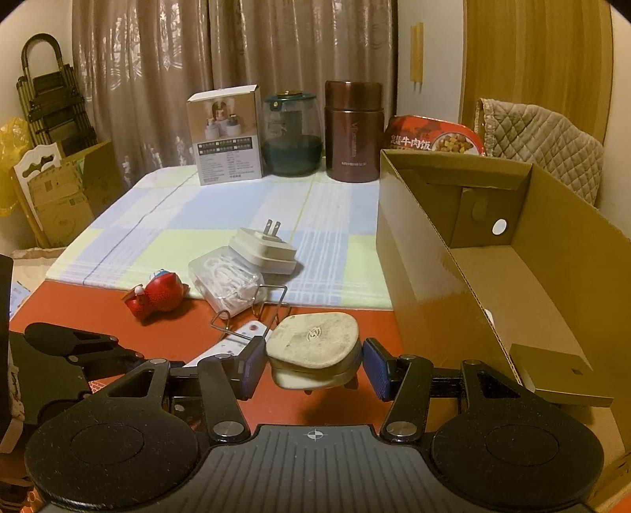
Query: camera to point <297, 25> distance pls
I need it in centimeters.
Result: 97.8 cm.
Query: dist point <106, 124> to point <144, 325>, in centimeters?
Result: 174.4 cm.
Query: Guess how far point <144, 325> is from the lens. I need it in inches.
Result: 11.0 in.
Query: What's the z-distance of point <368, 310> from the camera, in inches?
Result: 11.3 in.
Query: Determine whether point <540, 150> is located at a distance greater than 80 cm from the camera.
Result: No.
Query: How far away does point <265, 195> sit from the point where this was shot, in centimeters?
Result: 49.5 cm.
